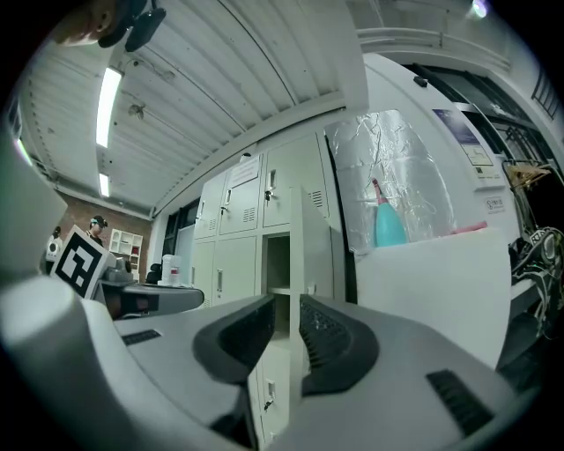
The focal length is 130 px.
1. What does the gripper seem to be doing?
It seems to be opening or closing a locker door.
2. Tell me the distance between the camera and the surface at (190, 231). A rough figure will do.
2461 millimetres
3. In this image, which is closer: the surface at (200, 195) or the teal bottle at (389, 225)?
the teal bottle at (389, 225)
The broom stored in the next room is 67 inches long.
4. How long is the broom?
The broom is 67 inches long.
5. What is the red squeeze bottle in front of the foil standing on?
The bottle in front of the foil is teal, not red, and it stands on a white surface.
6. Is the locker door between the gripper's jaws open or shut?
It is open.
